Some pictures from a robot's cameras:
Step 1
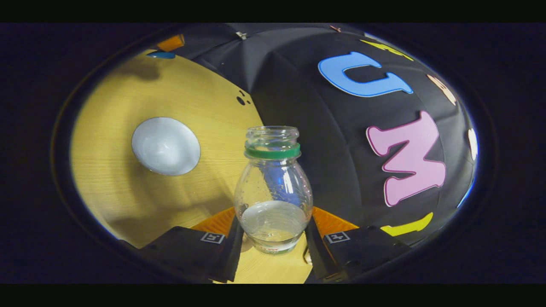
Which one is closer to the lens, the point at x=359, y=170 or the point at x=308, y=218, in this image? The point at x=308, y=218
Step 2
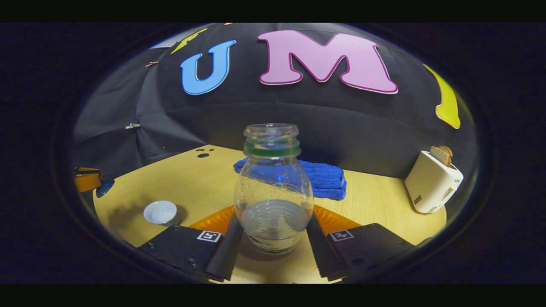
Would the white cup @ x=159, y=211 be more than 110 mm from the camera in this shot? Yes
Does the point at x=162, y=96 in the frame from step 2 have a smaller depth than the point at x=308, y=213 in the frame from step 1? No
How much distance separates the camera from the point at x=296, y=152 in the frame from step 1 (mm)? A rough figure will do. 91 mm
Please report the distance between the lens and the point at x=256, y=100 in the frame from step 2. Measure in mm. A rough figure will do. 434 mm
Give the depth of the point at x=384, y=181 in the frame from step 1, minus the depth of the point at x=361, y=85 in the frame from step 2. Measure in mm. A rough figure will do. 109 mm
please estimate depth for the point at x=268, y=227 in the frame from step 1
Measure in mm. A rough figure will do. 95 mm
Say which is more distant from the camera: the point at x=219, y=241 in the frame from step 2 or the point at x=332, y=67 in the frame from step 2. The point at x=332, y=67 in the frame from step 2
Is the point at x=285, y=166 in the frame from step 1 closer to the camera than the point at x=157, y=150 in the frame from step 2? Yes
